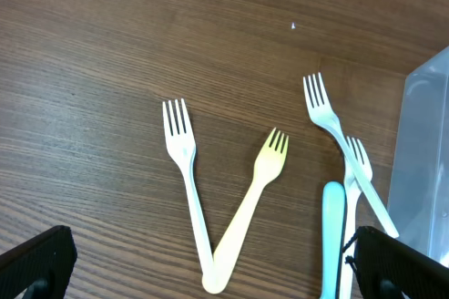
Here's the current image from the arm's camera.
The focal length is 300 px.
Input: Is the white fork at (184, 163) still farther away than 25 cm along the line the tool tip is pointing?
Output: No.
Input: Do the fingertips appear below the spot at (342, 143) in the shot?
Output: Yes.
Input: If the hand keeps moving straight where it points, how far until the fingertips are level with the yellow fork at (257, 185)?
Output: 15.5 cm.
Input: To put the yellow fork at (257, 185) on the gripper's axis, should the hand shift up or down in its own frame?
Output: Down.
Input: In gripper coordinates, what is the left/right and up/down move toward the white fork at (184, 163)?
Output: 2.8 cm left, then 6.9 cm down.
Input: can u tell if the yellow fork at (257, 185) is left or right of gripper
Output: Right.
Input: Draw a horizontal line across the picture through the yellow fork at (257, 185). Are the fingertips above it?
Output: No.
